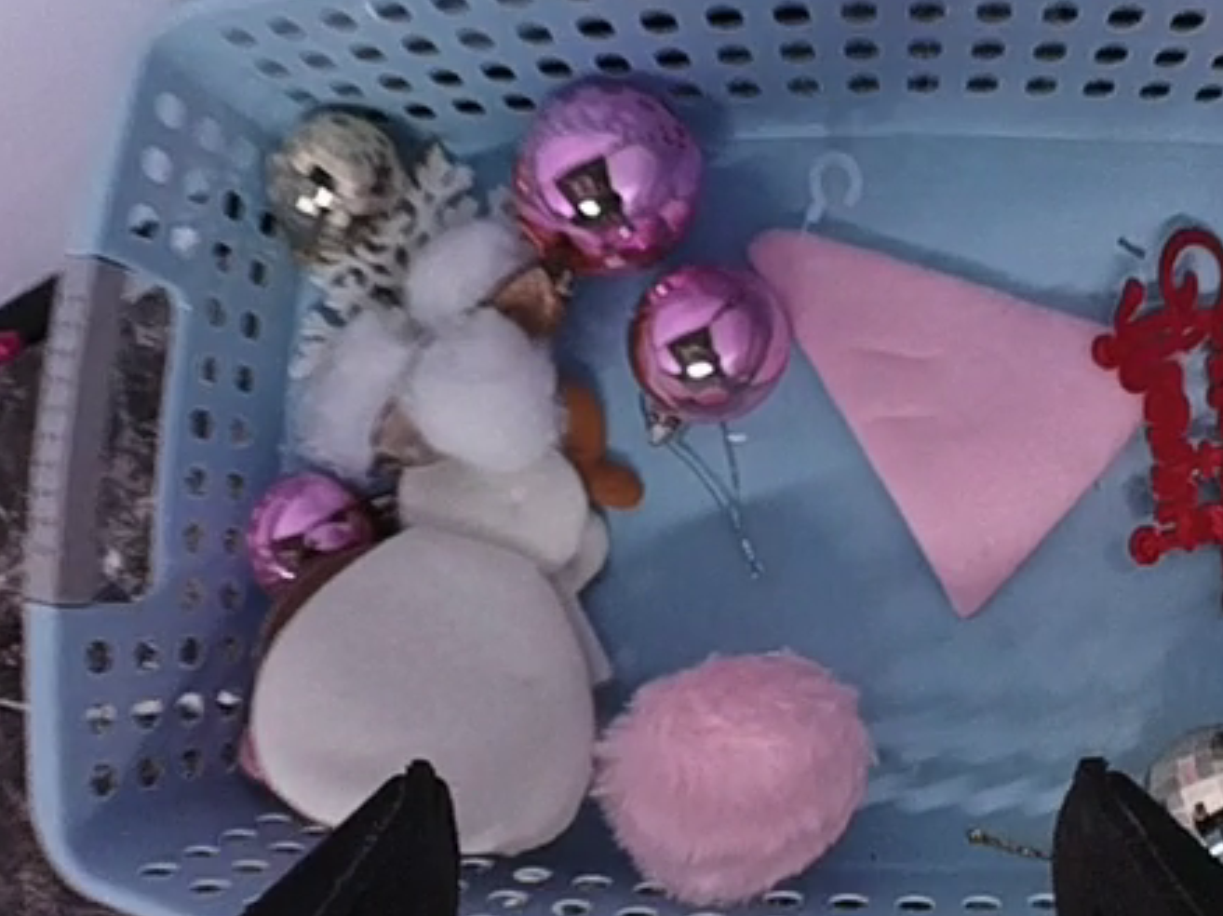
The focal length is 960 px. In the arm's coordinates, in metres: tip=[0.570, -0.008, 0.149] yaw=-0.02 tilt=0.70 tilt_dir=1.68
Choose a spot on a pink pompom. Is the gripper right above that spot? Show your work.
Pink pompom: pixel (738, 755)
Spot straight below the gripper: (810, 714)
Offset right in the picture ≈ -0.014 m
Offset up in the picture ≈ -0.007 m
Picture right, in the arm's axes = (cos(yaw), sin(yaw)) = (cos(-0.02), sin(-0.02)) = (1.000, -0.020)
Picture up, in the arm's axes = (-sin(yaw), cos(yaw)) = (0.020, 1.000)
Move = offset right × picture right + offset up × picture up = -0.014 × (1.000, -0.020) + (-0.007) × (0.020, 1.000) = (-0.014, -0.007) m
Goal = tip + move = (0.570, -0.008) + (-0.014, -0.007) = (0.556, -0.015) m
Length of the move = √((-0.014)² + (-0.007)²) = 0.016 m
Lined up (within 0.02 m)? 0.016 < 0.02, so yes
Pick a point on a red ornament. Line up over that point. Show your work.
Red ornament: pixel (1204, 481)
Spot straight below the gripper: (810, 714)
Offset right in the picture ≈ 0.096 m
Offset up in the picture ≈ 0.047 m
Picture right, in the arm's axes = (cos(yaw), sin(yaw)) = (cos(-0.02), sin(-0.02)) = (1.000, -0.020)
Picture up, in the arm's axes = (-sin(yaw), cos(yaw)) = (0.020, 1.000)
Move = offset right × picture right + offset up × picture up = 0.096 × (1.000, -0.020) + 0.047 × (0.020, 1.000) = (0.097, 0.045) m
Goal = tip + move = (0.570, -0.008) + (0.097, 0.045) = (0.667, 0.037) m
Length of the move = √(0.097² + 0.045²) = 0.107 m
Lined up already (within 0.02 m)? 0.107 ≥ 0.02, so no
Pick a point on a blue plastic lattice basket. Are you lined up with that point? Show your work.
Blue plastic lattice basket: pixel (1048, 85)
Spot straight below the gripper: (810, 714)
Offset right in the picture ≈ 0.061 m
Offset up in the picture ≈ 0.144 m
Picture right, in the arm's axes = (cos(yaw), sin(yaw)) = (cos(-0.02), sin(-0.02)) = (1.000, -0.020)
Picture up, in the arm's axes = (-sin(yaw), cos(yaw)) = (0.020, 1.000)
Move = offset right × picture right + offset up × picture up = 0.061 × (1.000, -0.020) + 0.144 × (0.020, 1.000) = (0.064, 0.143) m
Goal = tip + move = (0.570, -0.008) + (0.064, 0.143) = (0.634, 0.135) m
Length of the move = √(0.064² + 0.143²) = 0.157 m
Lined up (within 0.02 m)? 0.157 ≥ 0.02, so no
